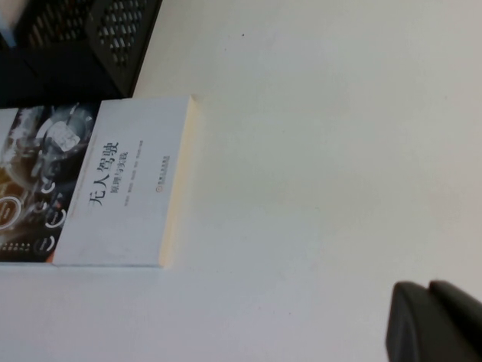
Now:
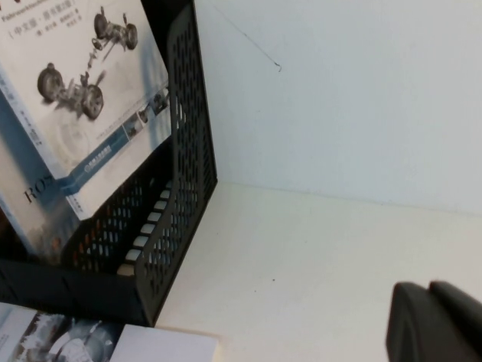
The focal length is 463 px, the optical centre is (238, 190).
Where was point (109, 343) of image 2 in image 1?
[89, 118]
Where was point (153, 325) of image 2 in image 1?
[128, 97]
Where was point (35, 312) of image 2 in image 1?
[17, 109]
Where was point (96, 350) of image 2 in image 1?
[78, 127]
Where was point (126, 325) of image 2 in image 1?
[102, 101]
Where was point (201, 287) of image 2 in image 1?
[171, 57]
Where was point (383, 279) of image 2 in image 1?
[355, 8]
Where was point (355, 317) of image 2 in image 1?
[326, 49]
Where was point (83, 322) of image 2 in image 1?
[62, 107]
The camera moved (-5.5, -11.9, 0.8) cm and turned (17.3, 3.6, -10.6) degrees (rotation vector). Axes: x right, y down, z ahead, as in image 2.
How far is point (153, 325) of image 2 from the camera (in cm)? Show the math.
Same point in image 1: (128, 97)
Lens distortion: small
With the camera's turn undone = (128, 97) rotated by (-17.3, -3.6, 10.6) degrees = (105, 216)
Shift in y = 216 − 325 = -109 px
Pixels from centre = 216 − 190 = 26 px
Depth = (focal length × move down − pixels from centre × move ahead) ÷ shift = (463 × (-11.9) − 26 × 0.8) ÷ (-109) = (-5509.7 − 20.8) ÷ (-109) = -5530.5 ÷ (-109) = 50.7 cm
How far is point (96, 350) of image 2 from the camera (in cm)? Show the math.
Same point in image 1: (78, 127)
Lens distortion: small
With the camera's turn undone = (78, 127) rotated by (-17.3, -3.6, 10.6) degrees = (47, 235)
Shift in y = 235 − 350 = -115 px
Pixels from centre = 235 − 190 = 45 px
Depth = (focal length × move down − pixels from centre × move ahead) ÷ shift = (463 × (-11.9) − 45 × 0.8) ÷ (-115) = (-5509.7 − 36) ÷ (-115) = -5545.7 ÷ (-115) = 48.2 cm
